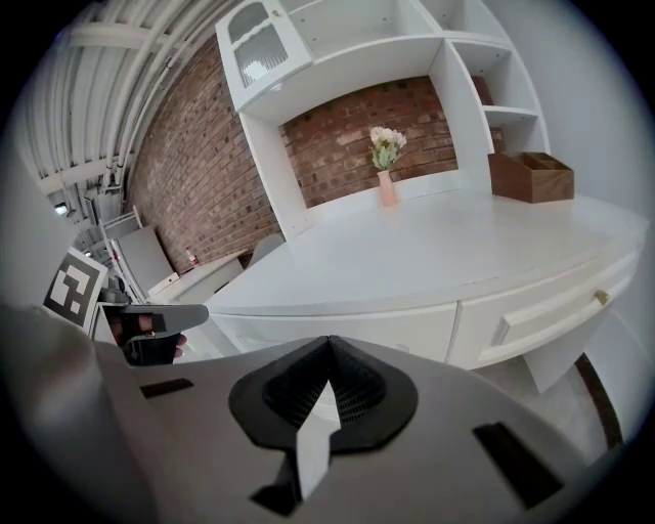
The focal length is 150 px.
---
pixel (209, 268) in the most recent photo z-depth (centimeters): 80
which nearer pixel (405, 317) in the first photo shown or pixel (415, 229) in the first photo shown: pixel (405, 317) in the first photo shown
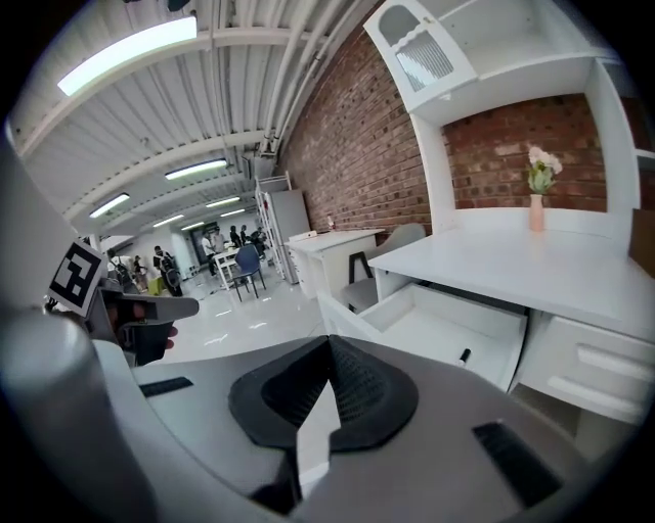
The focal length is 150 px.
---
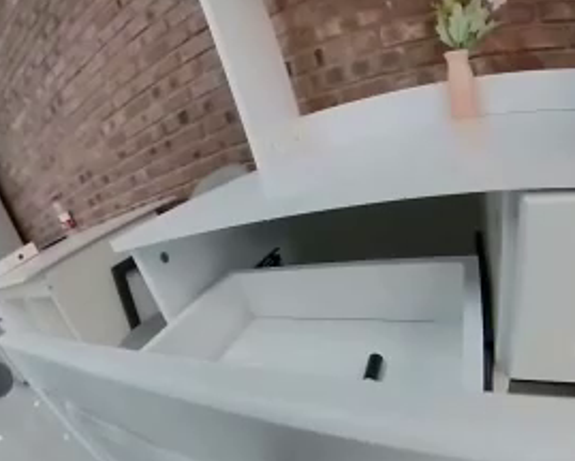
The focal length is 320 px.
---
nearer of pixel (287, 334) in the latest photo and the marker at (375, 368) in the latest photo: marker at (375, 368) in the latest photo
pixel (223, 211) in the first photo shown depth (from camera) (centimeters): 95
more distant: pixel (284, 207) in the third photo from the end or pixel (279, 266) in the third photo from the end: pixel (284, 207) in the third photo from the end
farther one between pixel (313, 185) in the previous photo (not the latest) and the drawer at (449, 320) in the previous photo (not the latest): pixel (313, 185) in the previous photo (not the latest)
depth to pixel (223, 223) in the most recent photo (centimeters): 28
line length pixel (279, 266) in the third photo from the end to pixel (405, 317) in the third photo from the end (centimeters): 25
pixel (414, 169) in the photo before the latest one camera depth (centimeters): 80
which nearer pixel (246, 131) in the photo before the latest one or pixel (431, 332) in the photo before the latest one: pixel (431, 332) in the photo before the latest one
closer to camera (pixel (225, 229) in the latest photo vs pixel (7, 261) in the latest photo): pixel (225, 229) in the latest photo
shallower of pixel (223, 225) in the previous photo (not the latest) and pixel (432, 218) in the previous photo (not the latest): pixel (432, 218) in the previous photo (not the latest)
